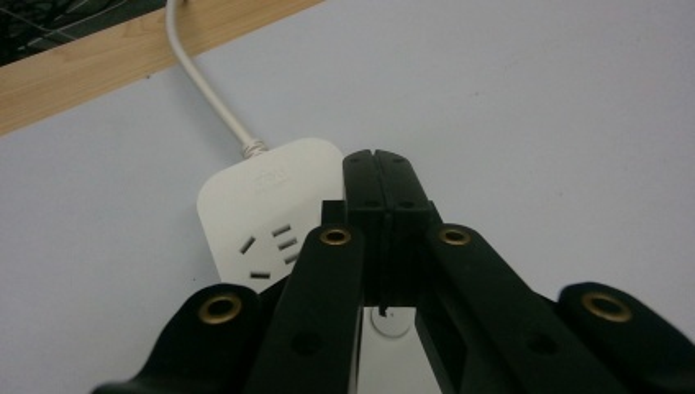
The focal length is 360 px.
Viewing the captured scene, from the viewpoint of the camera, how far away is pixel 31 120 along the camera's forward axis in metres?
0.237

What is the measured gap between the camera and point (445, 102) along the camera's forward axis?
22.0 centimetres

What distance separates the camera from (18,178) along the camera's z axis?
0.634 feet

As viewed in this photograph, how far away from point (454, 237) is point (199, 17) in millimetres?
296

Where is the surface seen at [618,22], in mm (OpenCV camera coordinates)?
(199, -128, 259)

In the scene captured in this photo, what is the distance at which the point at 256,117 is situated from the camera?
21.7 cm

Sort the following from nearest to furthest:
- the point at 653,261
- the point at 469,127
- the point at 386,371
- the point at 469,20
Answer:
the point at 386,371, the point at 653,261, the point at 469,127, the point at 469,20

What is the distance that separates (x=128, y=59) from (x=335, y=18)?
0.157 metres

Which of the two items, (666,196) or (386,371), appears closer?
(386,371)

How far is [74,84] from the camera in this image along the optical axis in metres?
0.253

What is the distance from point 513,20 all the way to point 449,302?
26.8 centimetres

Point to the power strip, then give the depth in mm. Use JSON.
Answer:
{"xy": [268, 210], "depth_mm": 147}

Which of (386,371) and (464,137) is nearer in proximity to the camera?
(386,371)

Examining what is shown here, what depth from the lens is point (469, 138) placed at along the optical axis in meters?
0.206

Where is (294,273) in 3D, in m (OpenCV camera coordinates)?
(-0.010, 0.014, 0.065)

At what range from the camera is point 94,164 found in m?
0.197

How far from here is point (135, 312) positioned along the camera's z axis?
0.158m

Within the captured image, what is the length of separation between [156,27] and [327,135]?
7.46 inches
